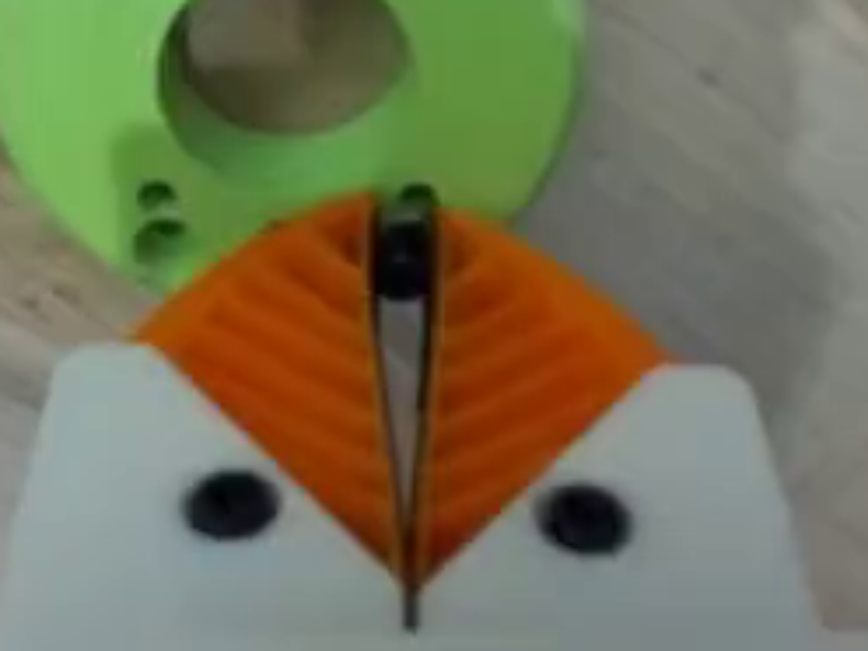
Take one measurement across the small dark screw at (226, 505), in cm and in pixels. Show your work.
True size ≈ 1.1 cm
Edge pixels: (183, 505), (278, 505)
Size in pixels = 278 − 183 = 95 px
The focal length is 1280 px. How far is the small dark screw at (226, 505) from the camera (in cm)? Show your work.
Depth = focal length × true size ÷ size in pixels = 1280 × 1.1 ÷ 95 = 14.8 cm
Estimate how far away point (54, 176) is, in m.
0.194
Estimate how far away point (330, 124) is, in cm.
20.8
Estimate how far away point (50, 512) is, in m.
0.143
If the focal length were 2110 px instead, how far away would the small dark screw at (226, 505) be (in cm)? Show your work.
Depth = focal length × true size ÷ size in pixels = 2110 × 1.1 ÷ 95 = 24.4 cm
